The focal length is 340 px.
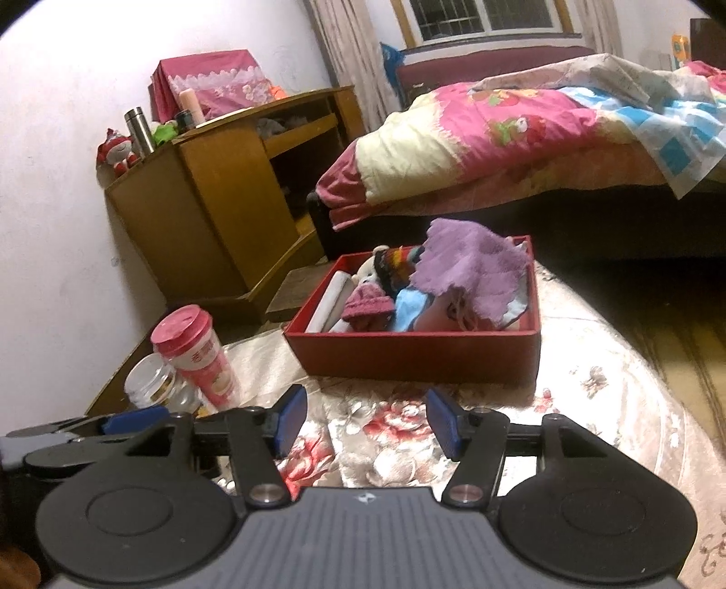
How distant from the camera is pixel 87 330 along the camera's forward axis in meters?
0.827

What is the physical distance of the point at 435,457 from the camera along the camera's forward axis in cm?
28.8

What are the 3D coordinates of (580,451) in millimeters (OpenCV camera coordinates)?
(55, 35, 70)

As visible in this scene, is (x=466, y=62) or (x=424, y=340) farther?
(x=466, y=62)

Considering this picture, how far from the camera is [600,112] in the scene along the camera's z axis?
0.402 m

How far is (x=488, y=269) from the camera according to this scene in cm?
33.5

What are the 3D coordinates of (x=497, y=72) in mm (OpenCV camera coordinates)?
(1039, -1921, 2012)

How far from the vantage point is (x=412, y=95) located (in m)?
2.232

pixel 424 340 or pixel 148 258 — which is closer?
pixel 424 340

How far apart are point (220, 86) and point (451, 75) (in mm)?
1859

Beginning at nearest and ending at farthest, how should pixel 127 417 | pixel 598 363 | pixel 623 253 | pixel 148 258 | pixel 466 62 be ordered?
pixel 127 417, pixel 598 363, pixel 623 253, pixel 148 258, pixel 466 62

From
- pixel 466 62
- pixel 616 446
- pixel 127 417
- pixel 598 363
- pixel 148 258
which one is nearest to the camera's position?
pixel 127 417

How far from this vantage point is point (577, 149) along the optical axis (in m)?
0.439

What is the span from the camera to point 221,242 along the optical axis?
0.872 meters

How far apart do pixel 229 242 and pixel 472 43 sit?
8.907ft

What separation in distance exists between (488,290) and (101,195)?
1.231 metres

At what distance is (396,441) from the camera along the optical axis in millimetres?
315

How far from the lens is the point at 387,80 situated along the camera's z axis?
2322mm

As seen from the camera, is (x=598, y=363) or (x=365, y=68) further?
(x=365, y=68)

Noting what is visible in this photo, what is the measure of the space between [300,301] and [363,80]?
255.9cm

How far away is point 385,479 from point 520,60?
295.1 cm

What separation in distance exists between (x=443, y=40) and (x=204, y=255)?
2.826m

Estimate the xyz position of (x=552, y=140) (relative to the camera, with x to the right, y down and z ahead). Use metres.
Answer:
(0.306, -0.287, 0.440)
